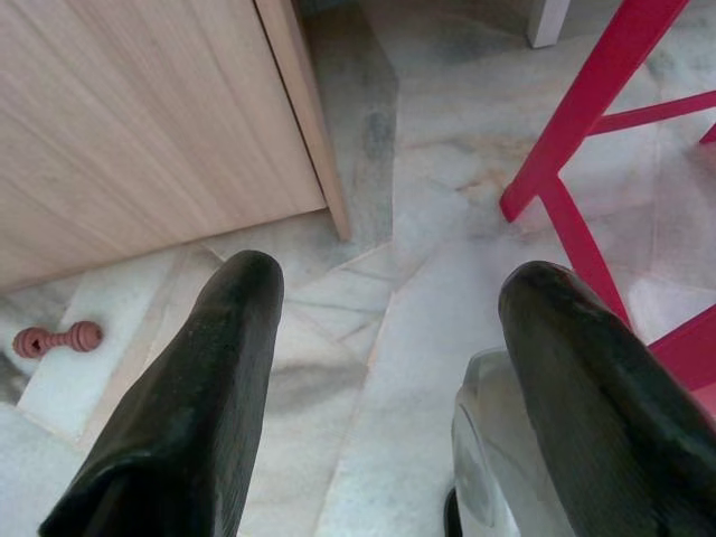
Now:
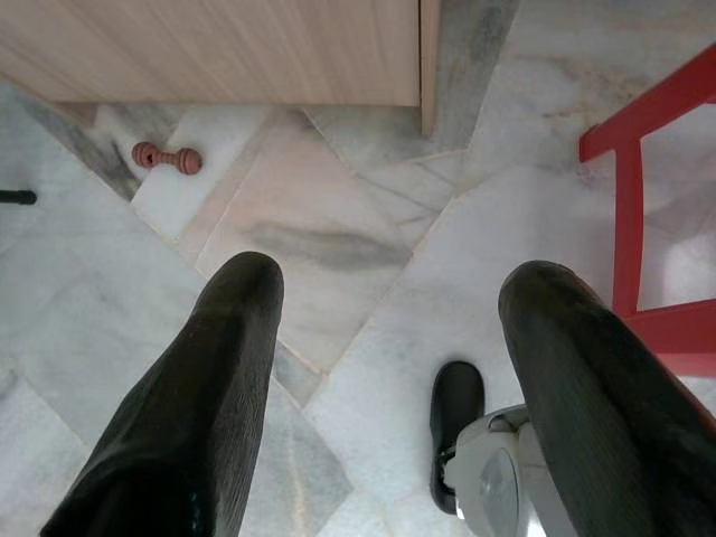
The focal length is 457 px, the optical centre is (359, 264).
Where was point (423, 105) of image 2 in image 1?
[330, 205]
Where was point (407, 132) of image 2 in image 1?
[325, 241]
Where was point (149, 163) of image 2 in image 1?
[36, 351]
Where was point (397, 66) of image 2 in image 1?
[287, 164]
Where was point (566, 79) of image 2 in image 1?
[465, 154]
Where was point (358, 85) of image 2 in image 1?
[254, 198]
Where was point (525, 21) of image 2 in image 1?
[408, 117]
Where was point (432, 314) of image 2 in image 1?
[411, 433]
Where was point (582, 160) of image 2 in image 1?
[509, 220]
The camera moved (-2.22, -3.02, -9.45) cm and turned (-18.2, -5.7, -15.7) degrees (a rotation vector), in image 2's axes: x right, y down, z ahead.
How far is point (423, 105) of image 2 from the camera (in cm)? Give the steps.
Match in image 1: (330, 205)
Lens distortion: small
With the camera's turn undone = (330, 205) rotated by (18.2, 5.7, 15.7) degrees = (415, 47)
Disparity in y = 47 − 105 = -58 px
Pixels from centre = 47 − 264 = -217 px
Depth = (focal length × move down − pixels from centre × move ahead) / disparity = (457 × (-3.02) − (-217) × (-9.45)) / (-58) = (-1380.14 − 2050.65) / (-58) = -3430.79 / (-58) = 59.2 cm
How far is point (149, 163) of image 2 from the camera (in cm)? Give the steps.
Match in image 1: (36, 351)
Lens distortion: small
With the camera's turn undone = (36, 351) rotated by (18.2, 5.7, 15.7) degrees = (103, 124)
Disparity in x = 103 − 149 = -46 px
Pixels from centre = 103 − 359 = -256 px
Depth = (focal length × move right − pixels from centre × move ahead) / disparity = (457 × (-2.22) − (-256) × (-9.45)) / (-46) = (-1014.54 − 2419.2) / (-46) = -3433.74 / (-46) = 74.6 cm
